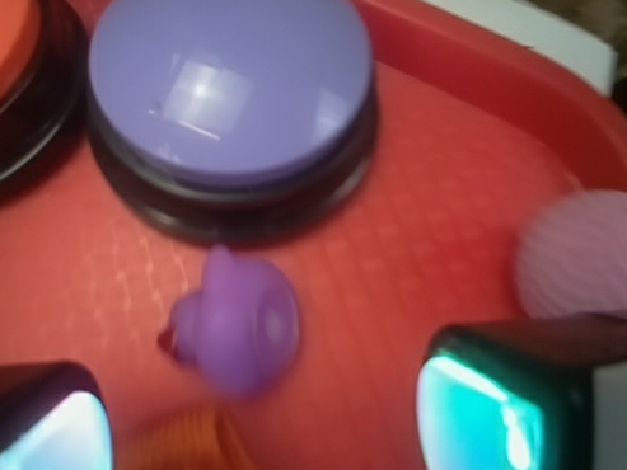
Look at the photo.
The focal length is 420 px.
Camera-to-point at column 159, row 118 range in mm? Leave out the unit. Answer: 93
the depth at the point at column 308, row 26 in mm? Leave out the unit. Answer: 105
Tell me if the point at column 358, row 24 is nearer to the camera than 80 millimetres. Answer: no
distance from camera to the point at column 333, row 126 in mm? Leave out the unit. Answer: 99
